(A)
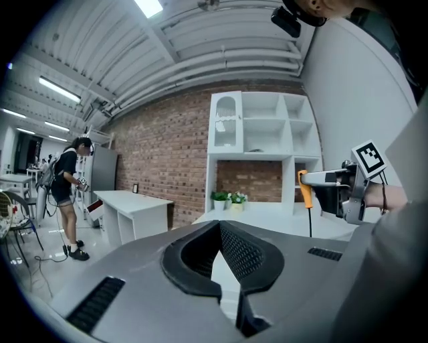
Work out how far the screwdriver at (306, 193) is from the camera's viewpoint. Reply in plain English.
The range from the camera to the screwdriver at (306, 193) is 0.19 metres.

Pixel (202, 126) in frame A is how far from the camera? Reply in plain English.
The scene depth at pixel (202, 126) in frame A is 1.25 metres.

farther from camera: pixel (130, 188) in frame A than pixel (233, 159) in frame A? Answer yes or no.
yes

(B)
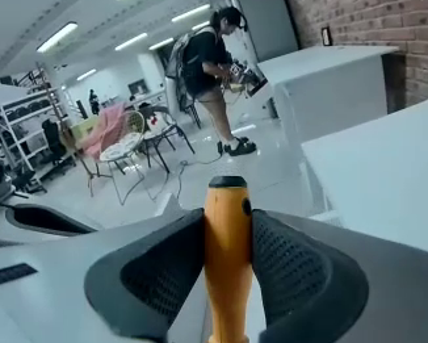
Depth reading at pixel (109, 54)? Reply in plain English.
Measured from the camera, pixel (109, 54) is 3.70 metres away.

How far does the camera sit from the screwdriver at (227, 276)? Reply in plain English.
The depth of the screwdriver at (227, 276) is 0.11 metres.

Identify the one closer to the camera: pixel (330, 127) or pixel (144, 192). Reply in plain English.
Looking at pixel (330, 127) and pixel (144, 192), what sits nearer the lens is pixel (330, 127).

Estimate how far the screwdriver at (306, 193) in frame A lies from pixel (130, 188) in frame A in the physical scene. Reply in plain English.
distance from pixel (130, 188) in frame A to the screwdriver at (306, 193) in frame A is roughly 2.17 metres

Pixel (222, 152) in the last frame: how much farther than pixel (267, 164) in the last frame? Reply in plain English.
The additional distance from the camera to pixel (222, 152) in the last frame, beyond pixel (267, 164) in the last frame, is 0.43 metres.

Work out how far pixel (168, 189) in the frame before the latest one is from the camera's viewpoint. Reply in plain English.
From the look of it, pixel (168, 189) in the frame before the latest one is 1.28 metres from the camera.

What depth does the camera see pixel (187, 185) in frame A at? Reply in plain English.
Pixel (187, 185) in frame A sits 1.22 metres from the camera.

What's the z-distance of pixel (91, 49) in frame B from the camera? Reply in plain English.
Pixel (91, 49) in frame B is at a depth of 3.66 metres.

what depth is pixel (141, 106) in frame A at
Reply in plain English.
Relative to the camera, pixel (141, 106) in frame A sits at a depth of 1.65 metres.

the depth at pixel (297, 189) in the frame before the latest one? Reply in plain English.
The range from the camera to pixel (297, 189) in the frame before the latest one is 0.94 metres.

